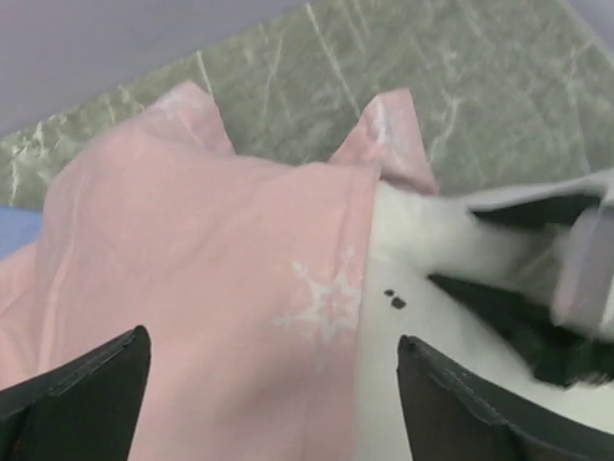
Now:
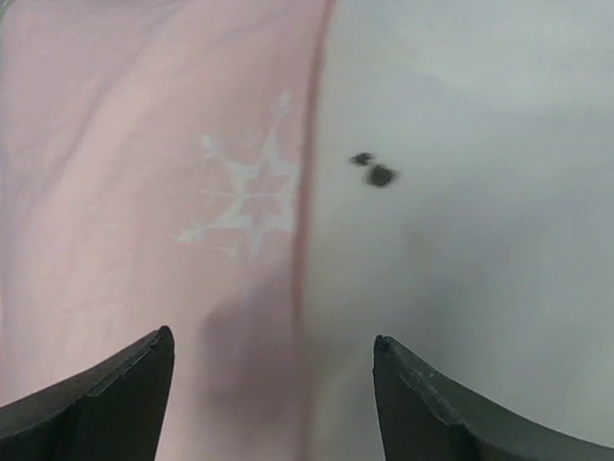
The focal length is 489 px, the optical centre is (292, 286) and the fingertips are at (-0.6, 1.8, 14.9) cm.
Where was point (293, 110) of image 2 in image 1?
[356, 259]
